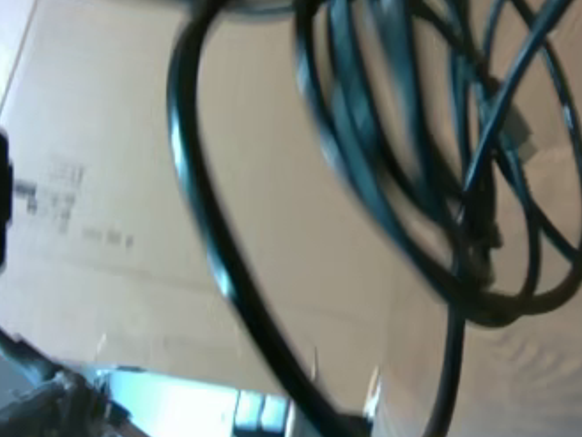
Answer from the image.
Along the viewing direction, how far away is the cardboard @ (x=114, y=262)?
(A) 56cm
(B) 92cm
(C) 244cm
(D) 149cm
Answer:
(B) 92cm
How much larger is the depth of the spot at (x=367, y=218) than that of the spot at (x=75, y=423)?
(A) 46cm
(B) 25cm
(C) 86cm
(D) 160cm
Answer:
(C) 86cm
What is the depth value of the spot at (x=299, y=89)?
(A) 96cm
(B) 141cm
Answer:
(A) 96cm
